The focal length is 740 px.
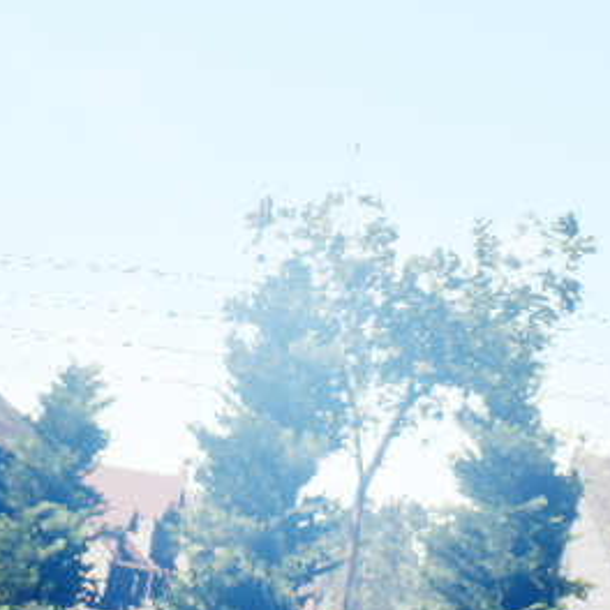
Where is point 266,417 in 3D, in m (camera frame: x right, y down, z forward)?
(-0.97, 2.69, 17.36)

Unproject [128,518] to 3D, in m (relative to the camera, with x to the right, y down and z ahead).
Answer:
(-13.06, 15.74, 53.22)

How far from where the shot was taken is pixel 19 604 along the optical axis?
660 inches

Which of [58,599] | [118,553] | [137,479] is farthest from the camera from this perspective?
[137,479]

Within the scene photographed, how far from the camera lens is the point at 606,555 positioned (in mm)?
28390

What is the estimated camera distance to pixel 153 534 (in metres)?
61.1

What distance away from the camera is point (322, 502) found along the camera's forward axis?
16752 millimetres

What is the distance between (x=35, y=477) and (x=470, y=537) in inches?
402

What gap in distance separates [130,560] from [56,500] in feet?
129

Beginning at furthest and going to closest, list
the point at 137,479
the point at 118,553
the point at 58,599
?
the point at 137,479
the point at 118,553
the point at 58,599

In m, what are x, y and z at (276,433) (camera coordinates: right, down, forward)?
(-0.72, 2.96, 16.79)

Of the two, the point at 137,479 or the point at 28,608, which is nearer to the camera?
the point at 28,608

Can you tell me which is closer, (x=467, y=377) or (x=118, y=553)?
(x=467, y=377)

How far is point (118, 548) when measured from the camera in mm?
53113

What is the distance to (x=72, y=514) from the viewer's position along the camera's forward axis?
1731 centimetres

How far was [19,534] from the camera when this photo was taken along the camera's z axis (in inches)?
661

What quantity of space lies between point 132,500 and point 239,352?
4980 centimetres

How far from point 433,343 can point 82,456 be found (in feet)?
74.6

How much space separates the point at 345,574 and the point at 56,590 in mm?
20385

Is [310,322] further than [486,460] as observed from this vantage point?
Yes

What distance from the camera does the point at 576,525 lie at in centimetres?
3264

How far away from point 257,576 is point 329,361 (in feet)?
17.6

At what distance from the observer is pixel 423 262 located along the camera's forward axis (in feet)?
102
